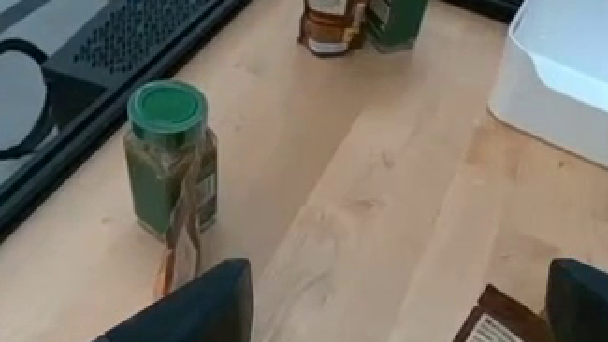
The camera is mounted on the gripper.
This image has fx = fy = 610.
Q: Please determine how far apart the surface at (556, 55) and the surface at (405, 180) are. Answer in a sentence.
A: Taking depth into account, the surface at (556, 55) and the surface at (405, 180) are 24.1 centimeters apart.
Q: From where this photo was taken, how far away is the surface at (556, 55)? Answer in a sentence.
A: The distance between the lens and the surface at (556, 55) is 59.2 centimeters.
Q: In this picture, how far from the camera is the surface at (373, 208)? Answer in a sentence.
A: The estimated depth of the surface at (373, 208) from the camera is 45.4 centimeters.
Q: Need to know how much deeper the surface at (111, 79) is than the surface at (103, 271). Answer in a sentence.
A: The depth gap between the surface at (103, 271) and the farther surface at (111, 79) is 53.1 centimeters.
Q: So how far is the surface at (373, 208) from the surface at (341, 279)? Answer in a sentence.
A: distance from the surface at (373, 208) to the surface at (341, 279) is roughly 7.0 centimeters
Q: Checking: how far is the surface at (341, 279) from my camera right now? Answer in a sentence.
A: The estimated depth of the surface at (341, 279) from the camera is 40.8 centimeters.
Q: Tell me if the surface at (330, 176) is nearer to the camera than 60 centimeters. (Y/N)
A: Y
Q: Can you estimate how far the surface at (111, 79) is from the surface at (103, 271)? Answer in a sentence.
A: The vector from the surface at (103, 271) to the surface at (111, 79) has a length of 58.9 centimeters.
